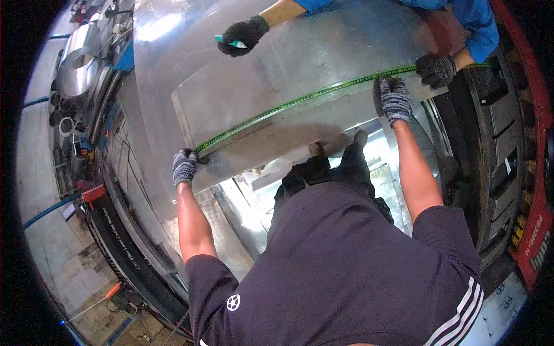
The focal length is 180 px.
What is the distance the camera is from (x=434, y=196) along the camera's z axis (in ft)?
0.958

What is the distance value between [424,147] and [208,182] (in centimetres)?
167.6

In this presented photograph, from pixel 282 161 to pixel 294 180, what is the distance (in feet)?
2.826

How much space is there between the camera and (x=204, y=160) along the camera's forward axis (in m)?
0.580

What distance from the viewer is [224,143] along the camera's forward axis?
55.6 cm

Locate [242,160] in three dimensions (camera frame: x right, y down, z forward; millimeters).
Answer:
(-149, -26, 563)

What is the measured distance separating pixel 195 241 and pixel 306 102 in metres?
0.470

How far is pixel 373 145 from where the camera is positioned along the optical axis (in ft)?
4.054

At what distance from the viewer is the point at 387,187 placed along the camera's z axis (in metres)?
1.321

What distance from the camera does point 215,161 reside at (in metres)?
0.578

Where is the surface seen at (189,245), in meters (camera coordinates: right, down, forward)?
(-0.226, 0.178, 0.333)

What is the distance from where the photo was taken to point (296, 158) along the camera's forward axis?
57.48 inches

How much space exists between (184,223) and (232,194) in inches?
52.36

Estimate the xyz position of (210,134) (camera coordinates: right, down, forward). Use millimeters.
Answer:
(-266, -115, 560)

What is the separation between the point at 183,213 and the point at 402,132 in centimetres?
60.9

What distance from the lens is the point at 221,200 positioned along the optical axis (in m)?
1.739

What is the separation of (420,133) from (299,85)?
1375 millimetres

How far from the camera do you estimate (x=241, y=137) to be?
0.542m
